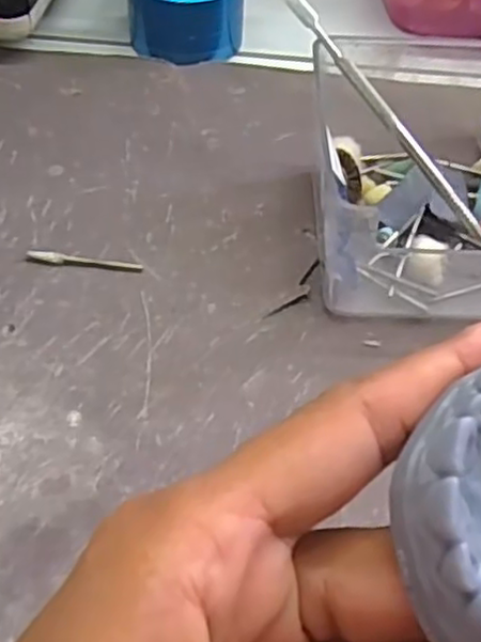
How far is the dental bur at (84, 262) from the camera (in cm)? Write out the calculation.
Edge pixels: (25, 254), (142, 271)
True size: about 4.5 cm
Size in pixels = sqrt((142 - 25)^2 + (271 - 254)^2) = 118 px
Focal length: about 730 px
Depth = focal length * true size / size in pixels = 730 * 4.5 / 118 = 27.8 cm
